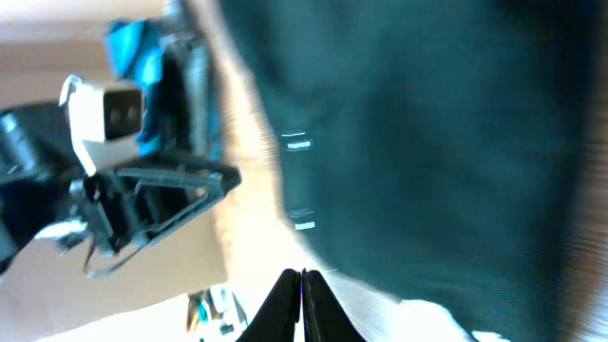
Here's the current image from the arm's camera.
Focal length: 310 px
(1) What is the Euclidean distance from the gripper fingertips to the black cloth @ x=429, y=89, in cm? Digits only.
Solution: 7.6
